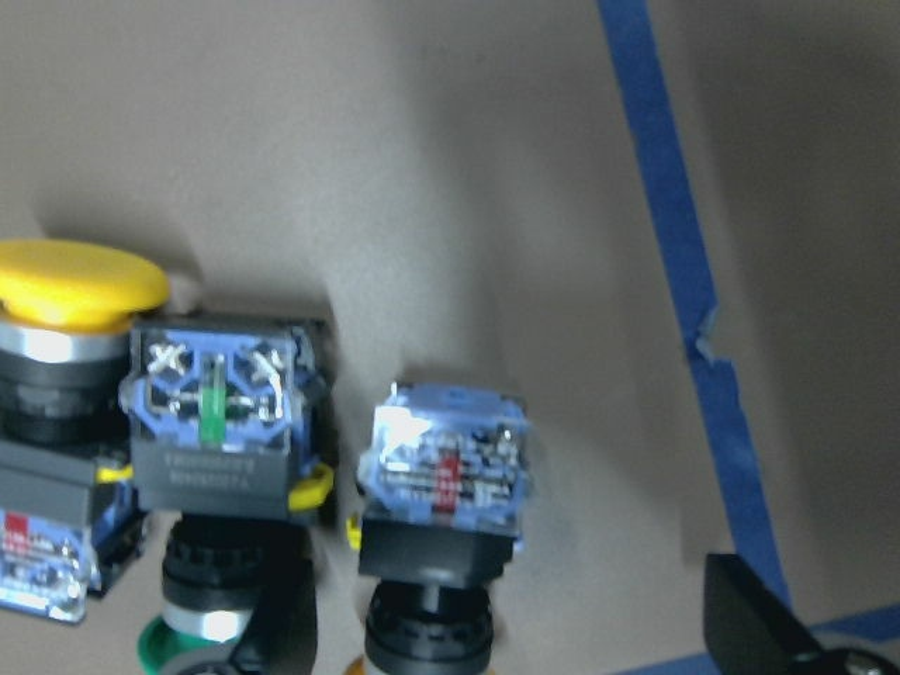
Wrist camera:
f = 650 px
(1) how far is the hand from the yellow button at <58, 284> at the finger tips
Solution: Roughly 117 millimetres
